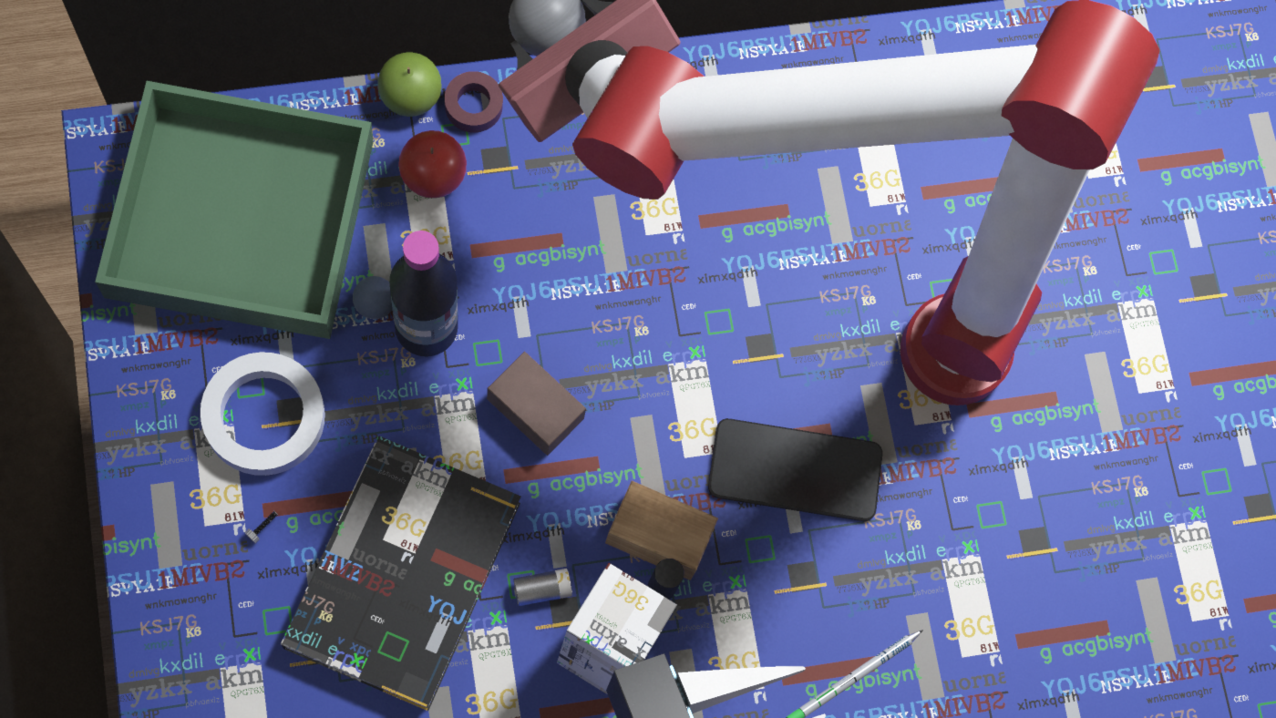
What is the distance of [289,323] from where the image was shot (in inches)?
75.97

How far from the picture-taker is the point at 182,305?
193.0 cm

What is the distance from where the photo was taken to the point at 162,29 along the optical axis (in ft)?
7.523

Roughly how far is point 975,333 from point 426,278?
1.611 ft

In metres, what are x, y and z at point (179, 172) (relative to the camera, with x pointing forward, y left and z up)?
(1.987, 0.442, 0.180)

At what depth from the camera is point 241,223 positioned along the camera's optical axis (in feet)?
6.489

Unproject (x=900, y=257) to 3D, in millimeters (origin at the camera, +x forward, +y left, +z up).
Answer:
(2024, -258, 100)

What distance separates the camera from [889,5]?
2.553 m

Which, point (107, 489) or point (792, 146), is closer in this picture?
point (792, 146)

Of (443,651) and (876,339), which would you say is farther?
(876,339)

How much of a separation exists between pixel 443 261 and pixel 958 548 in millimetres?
559

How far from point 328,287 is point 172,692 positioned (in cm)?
39.4

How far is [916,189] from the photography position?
2045 millimetres

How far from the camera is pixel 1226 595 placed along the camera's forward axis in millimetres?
1956

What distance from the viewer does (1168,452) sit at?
78.37 inches

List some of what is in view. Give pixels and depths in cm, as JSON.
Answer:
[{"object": "pen", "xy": [854, 676], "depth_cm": 161.0}, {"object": "book", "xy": [402, 573], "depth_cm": 186.9}]

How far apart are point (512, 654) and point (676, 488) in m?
0.219

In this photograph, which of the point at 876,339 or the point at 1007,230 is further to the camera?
the point at 876,339
